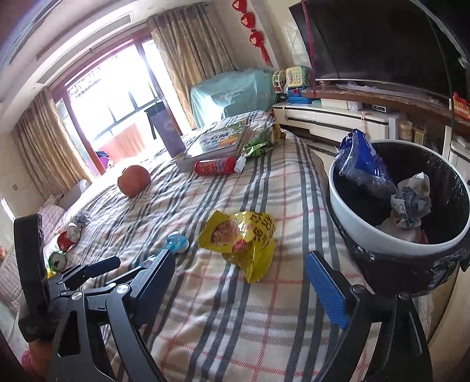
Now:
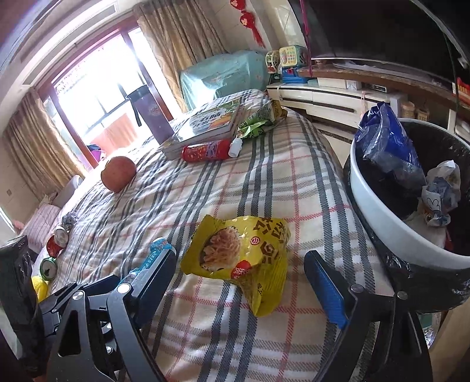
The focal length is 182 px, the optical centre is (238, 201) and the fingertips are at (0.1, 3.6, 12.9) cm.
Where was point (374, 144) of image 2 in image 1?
[345, 163]
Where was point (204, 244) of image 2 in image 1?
[214, 230]
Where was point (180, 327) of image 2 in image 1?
[188, 299]
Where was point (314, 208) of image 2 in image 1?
[297, 210]
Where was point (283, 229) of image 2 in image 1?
[270, 221]
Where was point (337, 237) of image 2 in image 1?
[312, 230]
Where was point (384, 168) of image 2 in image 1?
[357, 181]
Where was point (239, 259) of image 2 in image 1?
[238, 238]
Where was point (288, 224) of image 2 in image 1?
[277, 222]
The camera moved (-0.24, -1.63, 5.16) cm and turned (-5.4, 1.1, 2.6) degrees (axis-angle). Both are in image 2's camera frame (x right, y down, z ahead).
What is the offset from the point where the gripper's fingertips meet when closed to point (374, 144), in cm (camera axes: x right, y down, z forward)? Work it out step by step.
Same point in image 1: (345, 163)
Lens distortion: too large to triangulate
Depth ≈ 11.6 cm
Right of the camera ≈ 11.5 cm
Down from the camera ≈ -4.9 cm
From the fingertips = (right, down, depth) − fingertips = (11.5, -4.9, 11.6) − (0.1, 3.6, 12.9) = (11.4, -8.5, -1.3) cm
Between the fingers? no
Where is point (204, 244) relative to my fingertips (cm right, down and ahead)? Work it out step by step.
Same point in image 1: (214, 230)
Lens distortion: small
Without the rotation = (214, 230) rotated by (5.4, -1.1, -2.6) degrees = (212, 214)
Parallax in y = 214 − 244 = -30 px
Pixels from centre = 214 − 201 = 13 px
Depth = (focal length × move down − pixels from centre × move ahead) ÷ parallax = (182 × (-1.63) − 13 × 5.16) ÷ (-30) = (-296.66 − 67.08) ÷ (-30) = -363.74 ÷ (-30) = 12.1 cm
Right of the camera = (x − centre x) × depth ÷ focal length = (204 − 238) × 12.1 ÷ 182 = -2.3 cm
Down from the camera = (y − centre y) × depth ÷ focal length = (244 − 201) × 12.1 ÷ 182 = 2.9 cm
From the fingertips = (right, down, depth) − fingertips = (-2.3, 2.9, 12.1) − (0.1, 3.6, 12.9) = (-2.4, -0.7, -0.8) cm
Between the fingers? maybe
